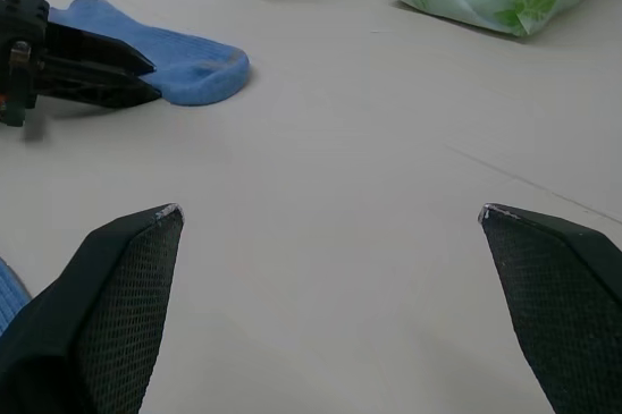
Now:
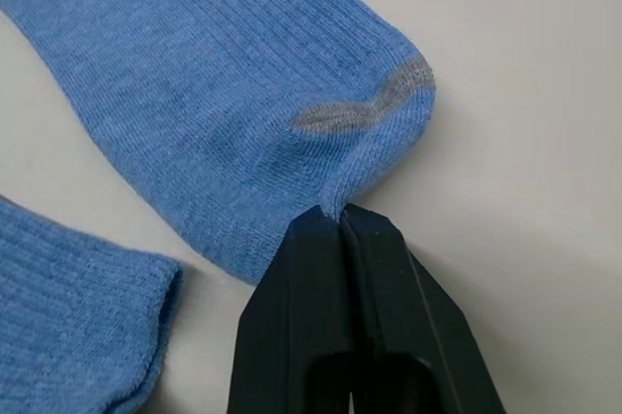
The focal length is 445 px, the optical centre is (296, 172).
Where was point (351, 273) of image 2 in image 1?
on the gripper
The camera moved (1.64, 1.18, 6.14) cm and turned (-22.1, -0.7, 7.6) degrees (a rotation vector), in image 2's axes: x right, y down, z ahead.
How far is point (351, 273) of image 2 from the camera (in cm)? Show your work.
Match in image 1: it moves with the camera, so can't triangulate
Depth by eye ≈ 7.2 cm
